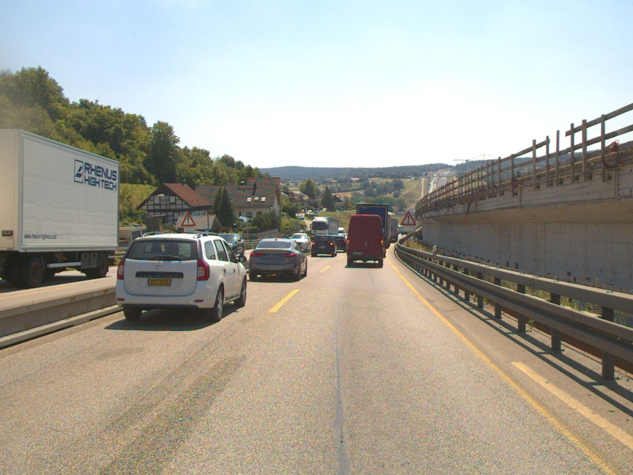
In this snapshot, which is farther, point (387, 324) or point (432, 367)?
point (387, 324)

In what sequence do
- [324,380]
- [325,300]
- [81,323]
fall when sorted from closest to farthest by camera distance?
[324,380] < [81,323] < [325,300]

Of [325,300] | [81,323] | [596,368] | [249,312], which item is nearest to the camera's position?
[596,368]

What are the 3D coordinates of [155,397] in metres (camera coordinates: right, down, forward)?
(-1.52, 1.45, 6.52)

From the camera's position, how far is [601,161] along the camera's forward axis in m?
18.5

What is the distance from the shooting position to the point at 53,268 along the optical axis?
2048 cm

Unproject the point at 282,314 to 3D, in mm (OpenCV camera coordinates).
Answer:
(-680, 1457, 13569)

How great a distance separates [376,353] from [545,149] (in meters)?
16.3

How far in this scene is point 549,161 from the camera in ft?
75.4

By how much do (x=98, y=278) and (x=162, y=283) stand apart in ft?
46.3

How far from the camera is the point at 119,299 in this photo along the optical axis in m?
11.1

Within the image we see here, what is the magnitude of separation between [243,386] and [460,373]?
2490mm

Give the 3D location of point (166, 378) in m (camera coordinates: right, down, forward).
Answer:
(-1.59, 1.43, 7.33)

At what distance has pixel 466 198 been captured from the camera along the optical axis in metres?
40.3

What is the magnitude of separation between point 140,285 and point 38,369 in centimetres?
334

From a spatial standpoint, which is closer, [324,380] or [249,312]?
[324,380]

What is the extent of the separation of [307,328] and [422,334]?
195 centimetres

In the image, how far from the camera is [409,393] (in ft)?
21.9

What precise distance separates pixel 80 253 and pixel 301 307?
38.7 feet

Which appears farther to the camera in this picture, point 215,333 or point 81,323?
point 81,323

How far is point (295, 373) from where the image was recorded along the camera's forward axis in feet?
25.2

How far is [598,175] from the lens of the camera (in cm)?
1875

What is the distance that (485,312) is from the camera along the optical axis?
1420cm
